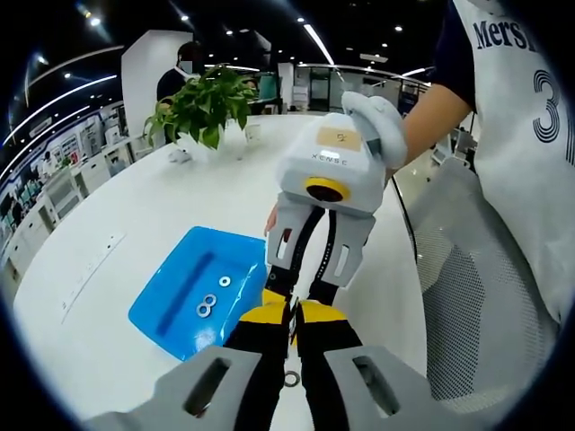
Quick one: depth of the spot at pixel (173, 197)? 42.4 centimeters
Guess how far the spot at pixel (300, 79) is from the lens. 523.1 centimeters
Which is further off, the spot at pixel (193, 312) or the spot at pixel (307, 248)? the spot at pixel (307, 248)
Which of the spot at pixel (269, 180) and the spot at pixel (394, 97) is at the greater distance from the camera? the spot at pixel (394, 97)
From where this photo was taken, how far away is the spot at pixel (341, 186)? 10.3 centimeters
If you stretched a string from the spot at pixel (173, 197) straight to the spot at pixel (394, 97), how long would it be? 661.3 centimeters
